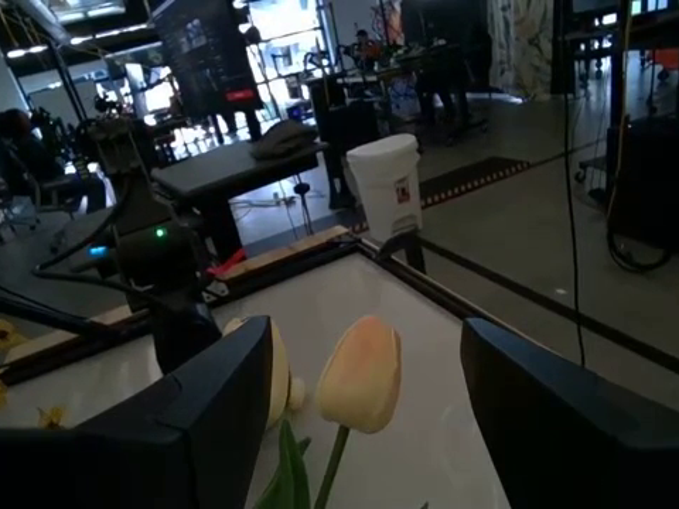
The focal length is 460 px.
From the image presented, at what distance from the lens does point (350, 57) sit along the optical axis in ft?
16.450

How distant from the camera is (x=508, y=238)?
2.773 metres

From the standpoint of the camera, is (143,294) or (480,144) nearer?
(143,294)

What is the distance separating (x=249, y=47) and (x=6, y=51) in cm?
476.5

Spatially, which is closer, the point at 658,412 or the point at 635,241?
the point at 658,412

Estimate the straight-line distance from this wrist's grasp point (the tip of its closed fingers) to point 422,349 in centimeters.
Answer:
55.5

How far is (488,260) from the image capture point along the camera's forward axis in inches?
102.37

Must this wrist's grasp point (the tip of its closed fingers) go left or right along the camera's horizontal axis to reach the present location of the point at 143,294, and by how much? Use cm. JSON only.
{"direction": "left", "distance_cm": 17.9}

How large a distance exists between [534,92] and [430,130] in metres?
1.439

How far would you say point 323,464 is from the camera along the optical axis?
1.628 ft

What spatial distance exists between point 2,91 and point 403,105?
4177mm

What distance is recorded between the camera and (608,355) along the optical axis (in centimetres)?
175.9

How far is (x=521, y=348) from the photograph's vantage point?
86 millimetres

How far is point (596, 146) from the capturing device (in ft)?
11.582

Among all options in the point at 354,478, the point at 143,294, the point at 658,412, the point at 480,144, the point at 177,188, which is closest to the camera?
the point at 658,412

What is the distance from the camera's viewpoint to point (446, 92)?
5.051 m

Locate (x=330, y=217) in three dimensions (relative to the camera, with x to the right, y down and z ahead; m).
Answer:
(-0.071, -0.288, 3.560)

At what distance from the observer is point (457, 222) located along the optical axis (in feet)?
10.276

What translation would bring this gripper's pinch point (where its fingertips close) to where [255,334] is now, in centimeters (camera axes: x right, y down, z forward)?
(-2.5, -0.3, -1.6)

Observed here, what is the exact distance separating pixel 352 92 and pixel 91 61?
273.2 cm

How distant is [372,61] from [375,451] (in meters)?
5.093

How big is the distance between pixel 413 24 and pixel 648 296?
3931mm

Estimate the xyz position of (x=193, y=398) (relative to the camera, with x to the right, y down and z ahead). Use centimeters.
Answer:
(-2.1, 2.1, 6.6)

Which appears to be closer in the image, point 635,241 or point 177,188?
point 177,188

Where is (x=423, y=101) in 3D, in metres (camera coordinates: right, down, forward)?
(0.921, -1.681, 5.085)

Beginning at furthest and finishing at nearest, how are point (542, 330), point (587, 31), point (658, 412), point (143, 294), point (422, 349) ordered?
point (587, 31), point (542, 330), point (422, 349), point (143, 294), point (658, 412)

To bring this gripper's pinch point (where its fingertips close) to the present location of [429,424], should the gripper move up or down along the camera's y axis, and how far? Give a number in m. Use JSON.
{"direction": "down", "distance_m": 0.173}
